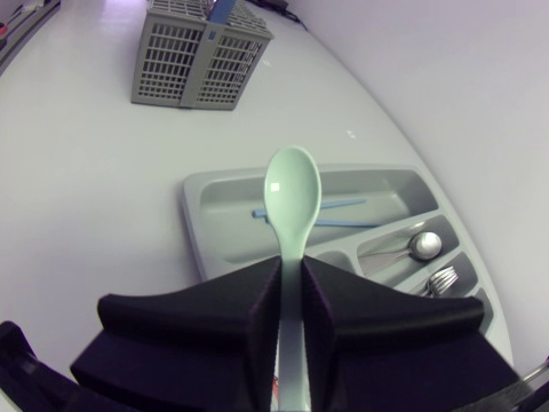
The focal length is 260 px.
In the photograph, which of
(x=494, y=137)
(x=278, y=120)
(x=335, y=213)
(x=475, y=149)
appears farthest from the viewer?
(x=475, y=149)

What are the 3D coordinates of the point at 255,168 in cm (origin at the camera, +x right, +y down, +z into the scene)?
(-1.7, -3.3, 23.3)

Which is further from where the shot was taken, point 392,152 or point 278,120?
point 392,152

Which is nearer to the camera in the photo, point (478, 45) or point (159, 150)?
point (159, 150)

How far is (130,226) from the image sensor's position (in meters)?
0.19

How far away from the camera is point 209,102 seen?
0.991 ft

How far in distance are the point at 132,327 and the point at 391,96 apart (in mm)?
785

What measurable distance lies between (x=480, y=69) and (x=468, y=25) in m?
0.13

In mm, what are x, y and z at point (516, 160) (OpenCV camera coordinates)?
(536, -94, 385)

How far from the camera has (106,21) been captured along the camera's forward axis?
0.34 meters

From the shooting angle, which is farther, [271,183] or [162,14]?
[162,14]

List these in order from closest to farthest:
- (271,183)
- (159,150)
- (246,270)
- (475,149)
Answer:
(246,270) → (271,183) → (159,150) → (475,149)

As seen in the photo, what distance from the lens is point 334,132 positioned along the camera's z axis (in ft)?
1.42

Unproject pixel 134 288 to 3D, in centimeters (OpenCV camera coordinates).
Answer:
(-10.4, 6.2, 16.5)

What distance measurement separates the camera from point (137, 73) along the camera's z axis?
0.23 m

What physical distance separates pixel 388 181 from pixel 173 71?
0.33 metres

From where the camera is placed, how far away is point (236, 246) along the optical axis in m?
0.23

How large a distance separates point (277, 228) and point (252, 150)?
21.5 cm

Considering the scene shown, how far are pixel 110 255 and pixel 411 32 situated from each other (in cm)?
83.0

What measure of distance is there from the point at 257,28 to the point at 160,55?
0.373 ft

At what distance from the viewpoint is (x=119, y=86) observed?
0.27 m

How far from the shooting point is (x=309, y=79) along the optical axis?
0.53m

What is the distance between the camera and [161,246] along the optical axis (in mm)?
194
